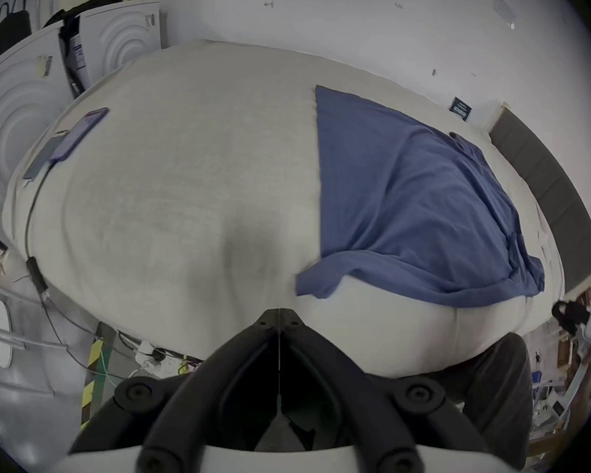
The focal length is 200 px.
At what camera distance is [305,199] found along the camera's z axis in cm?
21.3

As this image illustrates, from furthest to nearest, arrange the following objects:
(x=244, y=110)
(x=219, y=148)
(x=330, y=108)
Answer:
(x=330, y=108), (x=244, y=110), (x=219, y=148)

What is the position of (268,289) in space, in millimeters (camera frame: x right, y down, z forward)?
(-23, 47, 171)

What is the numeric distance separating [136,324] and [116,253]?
0.244ft

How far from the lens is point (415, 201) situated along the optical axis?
0.25 metres

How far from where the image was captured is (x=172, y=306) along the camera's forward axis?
0.15m

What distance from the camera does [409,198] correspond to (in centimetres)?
24.9

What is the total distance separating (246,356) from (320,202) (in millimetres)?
177

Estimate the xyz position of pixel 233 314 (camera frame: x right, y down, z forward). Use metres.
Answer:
(-0.051, 0.067, 0.158)

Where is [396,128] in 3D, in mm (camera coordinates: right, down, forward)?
(224, -227, 363)

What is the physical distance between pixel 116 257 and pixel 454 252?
15.94 inches

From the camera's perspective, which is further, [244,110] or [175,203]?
[244,110]

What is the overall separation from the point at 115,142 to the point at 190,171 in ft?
0.55

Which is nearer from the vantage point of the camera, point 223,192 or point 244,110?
point 223,192

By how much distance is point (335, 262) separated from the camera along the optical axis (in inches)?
7.32

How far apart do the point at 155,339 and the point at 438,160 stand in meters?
0.53

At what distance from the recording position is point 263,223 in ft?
0.63

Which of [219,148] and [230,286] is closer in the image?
[230,286]

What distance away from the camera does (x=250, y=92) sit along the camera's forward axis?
0.32m

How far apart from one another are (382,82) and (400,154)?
63.0cm

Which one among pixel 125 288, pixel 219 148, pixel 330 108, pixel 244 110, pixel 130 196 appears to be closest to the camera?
pixel 125 288

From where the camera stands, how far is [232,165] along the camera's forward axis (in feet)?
0.71

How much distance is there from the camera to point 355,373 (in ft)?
0.19
